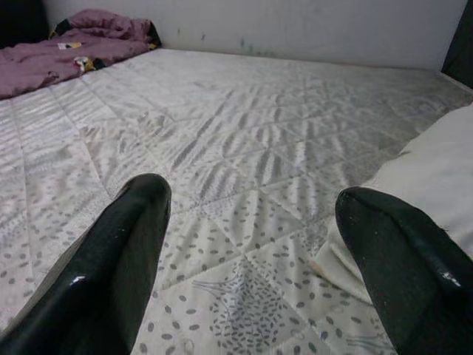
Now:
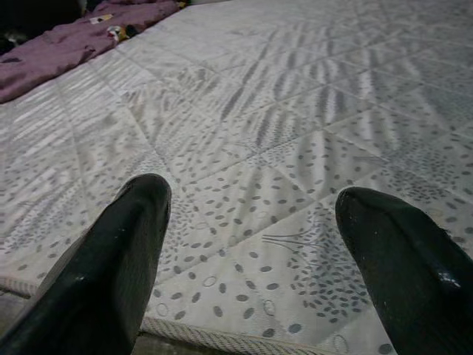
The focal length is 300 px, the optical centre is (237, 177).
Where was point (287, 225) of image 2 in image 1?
[215, 273]
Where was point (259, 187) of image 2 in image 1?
[196, 237]
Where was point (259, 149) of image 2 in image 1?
[201, 201]
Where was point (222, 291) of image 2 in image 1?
[150, 329]
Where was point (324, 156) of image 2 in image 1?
[256, 214]
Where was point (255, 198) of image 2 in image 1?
[191, 246]
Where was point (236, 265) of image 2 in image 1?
[166, 307]
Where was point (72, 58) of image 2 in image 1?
[33, 81]
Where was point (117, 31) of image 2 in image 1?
[84, 62]
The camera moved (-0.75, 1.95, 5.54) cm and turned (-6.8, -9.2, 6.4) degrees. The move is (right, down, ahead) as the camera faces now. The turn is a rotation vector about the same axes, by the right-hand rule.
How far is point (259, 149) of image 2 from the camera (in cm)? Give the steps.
Match in image 1: (201, 201)
Lens distortion: small
With the camera's turn undone = (201, 201) rotated by (6.8, 9.2, -6.4) degrees = (250, 166)
Disparity in y = 166 - 149 = 17 px
Pixels from centre = 166 - 177 = -11 px
Depth = (focal length × move down - pixels from centre × move ahead) / disparity = (300 × 1.95 - (-11) × 5.54) / 17 = (585 - (-60.94)) / 17 = 645.94 / 17 = 38.0 cm
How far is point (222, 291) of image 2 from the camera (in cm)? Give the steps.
Match in image 1: (150, 329)
Lens distortion: small
With the camera's turn undone = (150, 329) rotated by (6.8, 9.2, -6.4) degrees = (217, 289)
Disparity in x = 217 - 222 = -5 px, too small to triangulate
Depth ≈ 22.7 cm
